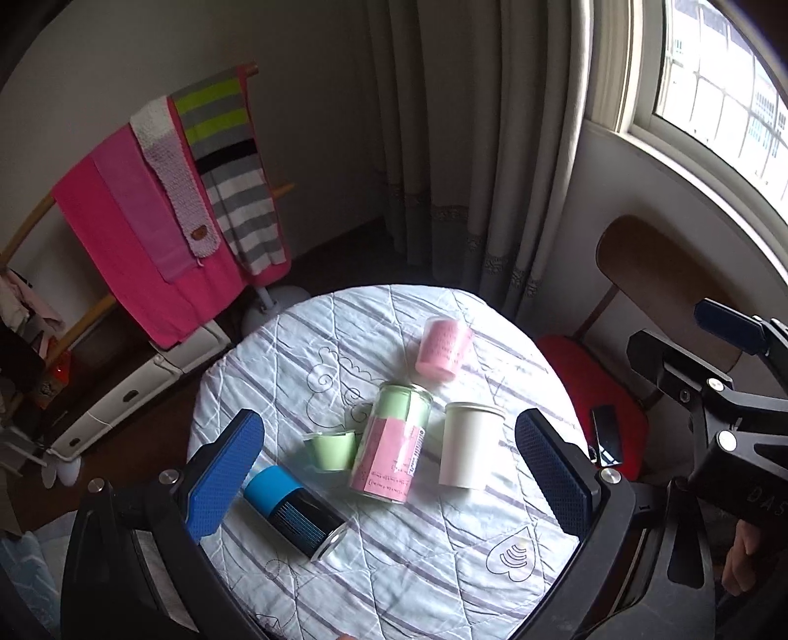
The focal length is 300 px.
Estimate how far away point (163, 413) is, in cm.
117.5
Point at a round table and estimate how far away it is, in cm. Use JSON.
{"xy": [424, 581], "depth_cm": 25.3}
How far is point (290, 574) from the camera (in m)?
0.264
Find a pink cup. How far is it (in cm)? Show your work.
Position in the image: (443, 347)
Endpoints: (435, 382), (452, 317)
Apparent size = sqrt((452 - 435)^2 + (382 - 317)^2) = 67 px
Actual size ≈ 8.6 cm
Depth = focal length * actual size / apparent size = 300 * 8.6 / 67 = 38.5 cm
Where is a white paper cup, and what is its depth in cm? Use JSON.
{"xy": [471, 453], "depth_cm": 29.3}
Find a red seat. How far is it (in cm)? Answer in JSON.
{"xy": [606, 398], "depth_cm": 61.6}
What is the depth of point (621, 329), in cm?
67.0
